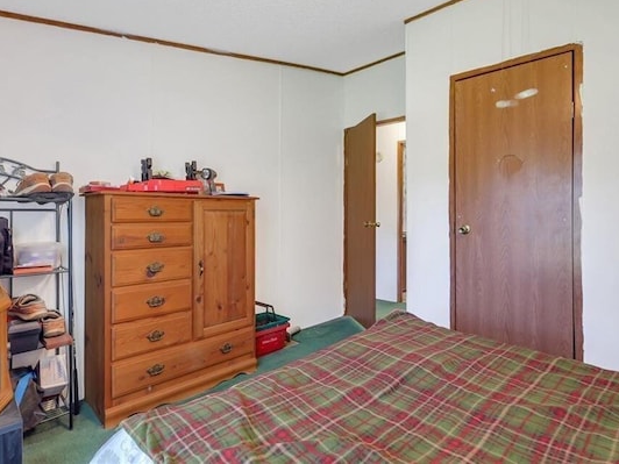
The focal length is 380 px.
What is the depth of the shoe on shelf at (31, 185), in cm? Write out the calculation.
Edge pixels: (14, 191), (51, 186)
True span ≈ 19.0 cm
Apparent span = √((51 - 14)² + (191 - 186)²) = 37 px
Depth = focal length · true span / apparent span = 380 · 19.0 / 37 = 195.1 cm
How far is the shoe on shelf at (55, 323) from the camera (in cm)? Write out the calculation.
Edge pixels: (53, 309), (53, 337)
True span ≈ 14.8 cm
Apparent span = 337 - 309 = 28 px
Depth = focal length · true span / apparent span = 380 · 14.8 / 28 = 200.9 cm
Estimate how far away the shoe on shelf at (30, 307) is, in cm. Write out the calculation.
Edge pixels: (9, 310), (48, 310)
True span ≈ 20.8 cm
Apparent span = 48 - 9 = 39 px
Depth = focal length · true span / apparent span = 380 · 20.8 / 39 = 202.7 cm
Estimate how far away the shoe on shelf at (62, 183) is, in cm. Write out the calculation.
Edge pixels: (49, 181), (73, 181)
True span ≈ 12.7 cm
Apparent span = 73 - 49 = 24 px
Depth = focal length · true span / apparent span = 380 · 12.7 / 24 = 201.1 cm
